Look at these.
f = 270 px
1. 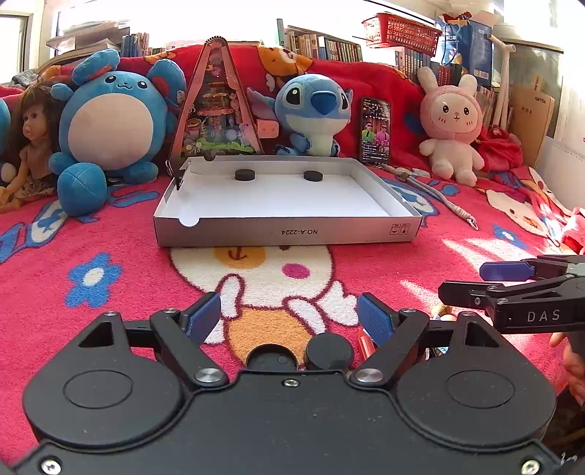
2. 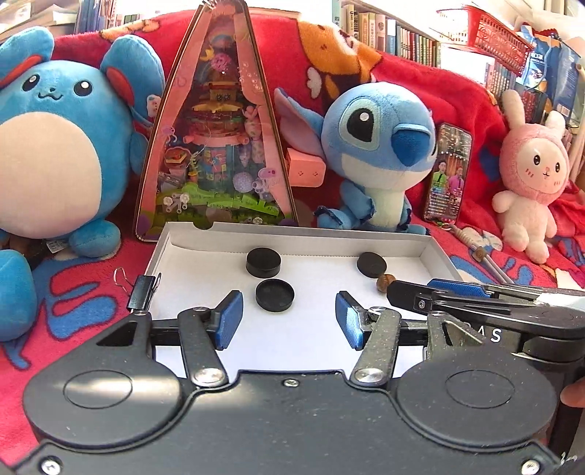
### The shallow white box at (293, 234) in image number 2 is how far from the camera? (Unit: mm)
273

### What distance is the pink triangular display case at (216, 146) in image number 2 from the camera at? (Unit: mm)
241

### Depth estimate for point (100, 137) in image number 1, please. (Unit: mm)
323

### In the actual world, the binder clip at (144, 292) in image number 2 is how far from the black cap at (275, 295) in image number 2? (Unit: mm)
109

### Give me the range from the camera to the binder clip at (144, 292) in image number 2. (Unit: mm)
174

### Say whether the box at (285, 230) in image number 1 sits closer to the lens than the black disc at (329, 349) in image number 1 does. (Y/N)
N

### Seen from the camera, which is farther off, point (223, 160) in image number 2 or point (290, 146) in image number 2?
point (290, 146) in image number 2

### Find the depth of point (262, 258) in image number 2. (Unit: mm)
258

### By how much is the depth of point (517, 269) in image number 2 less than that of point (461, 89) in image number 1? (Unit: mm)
182

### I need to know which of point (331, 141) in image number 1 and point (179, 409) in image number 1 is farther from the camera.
point (331, 141) in image number 1

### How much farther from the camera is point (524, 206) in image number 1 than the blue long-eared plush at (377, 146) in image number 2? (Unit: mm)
210

